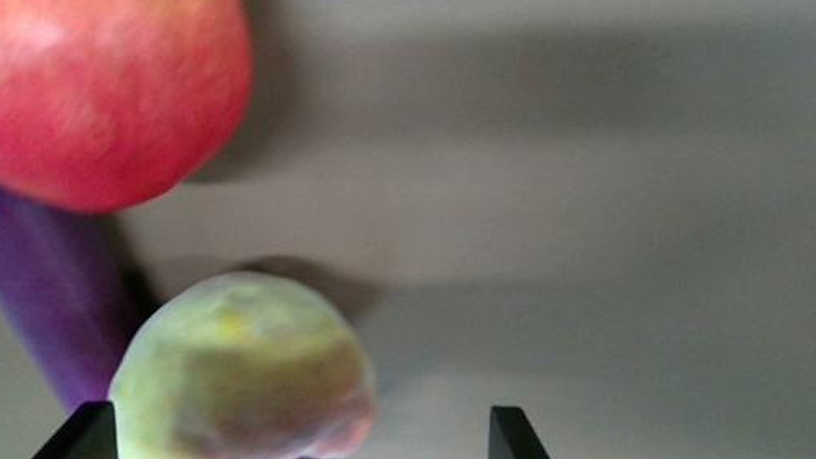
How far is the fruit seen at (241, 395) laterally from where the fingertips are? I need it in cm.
left 1.8

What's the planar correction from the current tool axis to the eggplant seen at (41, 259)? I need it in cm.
left 8.4 / up 3.4

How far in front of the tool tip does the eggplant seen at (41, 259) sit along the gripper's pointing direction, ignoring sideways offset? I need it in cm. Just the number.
3.7

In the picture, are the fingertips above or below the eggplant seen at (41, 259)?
below

